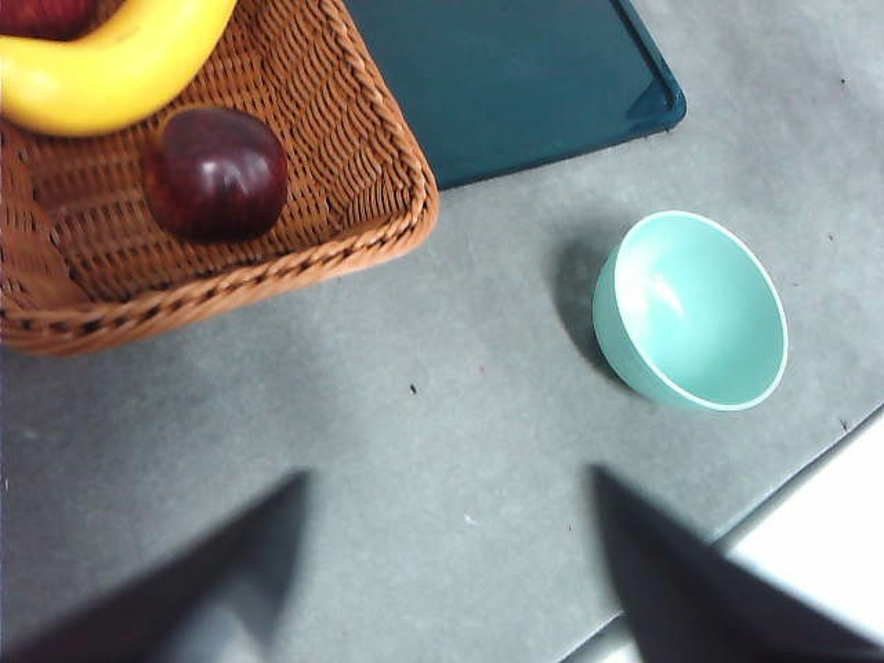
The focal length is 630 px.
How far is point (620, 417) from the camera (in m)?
0.379
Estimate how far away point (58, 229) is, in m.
0.286
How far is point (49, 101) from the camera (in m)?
0.254
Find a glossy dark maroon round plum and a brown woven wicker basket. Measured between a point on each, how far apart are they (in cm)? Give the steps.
Glossy dark maroon round plum: pixel (216, 173), depth ≈ 26.3 cm
Brown woven wicker basket: pixel (333, 257), depth ≈ 27.1 cm
Gap across the image ≈ 5.8 cm
Depth gap = 27.1 - 26.3 = 0.8 cm
Distance = sqrt(gap across the image^2 + depth gap^2) = sqrt(5.8^2 + 0.8^2) = 5.9 cm
